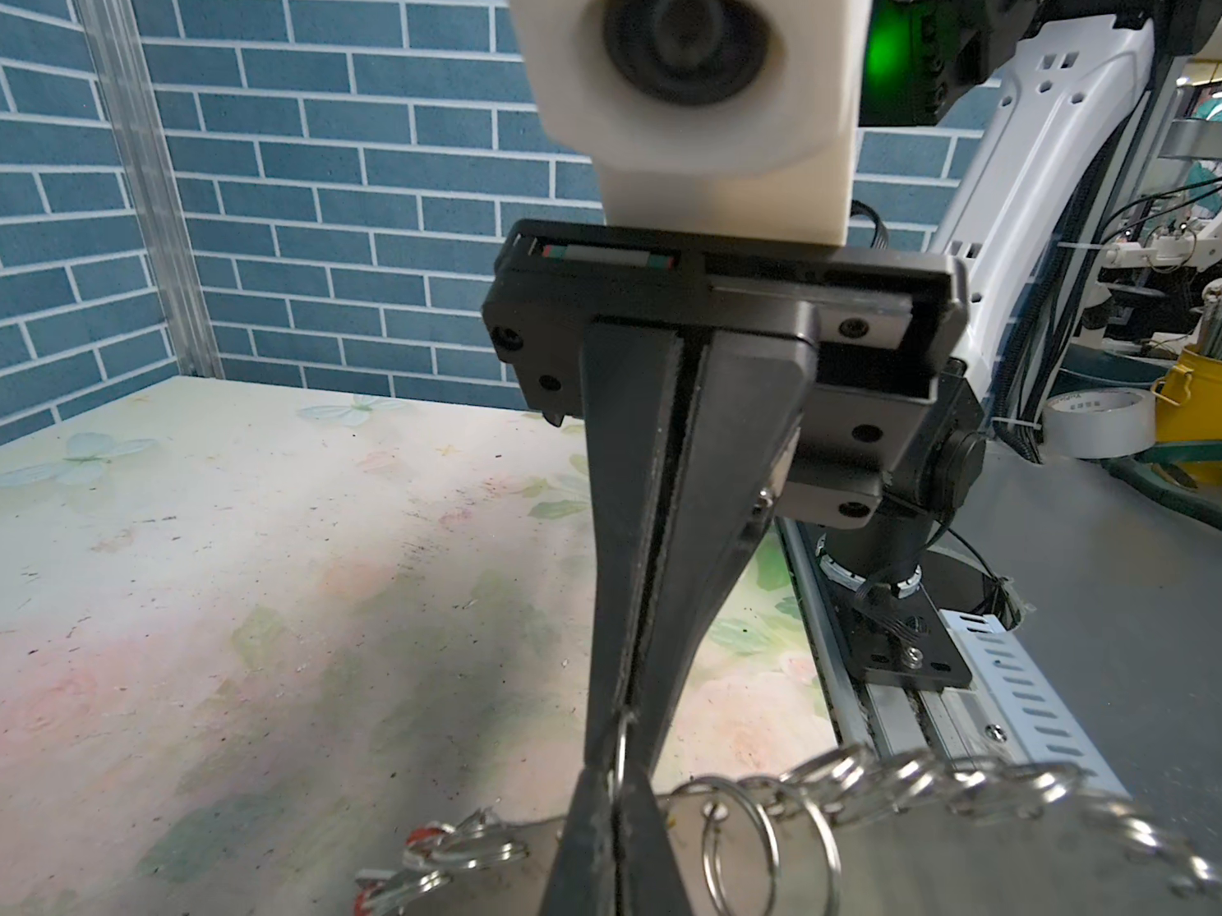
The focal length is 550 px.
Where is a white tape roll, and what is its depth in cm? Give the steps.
Pixel: (1103, 421)
Edge pixels: (1098, 390), (1100, 459)
Size in pixels = √((1100 − 1098)² + (459 − 390)²) = 69 px
True size ≈ 7.2 cm
Distance = focal length × true size ÷ size in pixels = 550 × 7.2 ÷ 69 = 57.4 cm
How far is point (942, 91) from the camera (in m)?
0.159
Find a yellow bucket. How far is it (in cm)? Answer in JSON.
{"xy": [1218, 400], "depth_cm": 56.1}
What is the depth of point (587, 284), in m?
0.105
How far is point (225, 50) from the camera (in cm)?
58.8
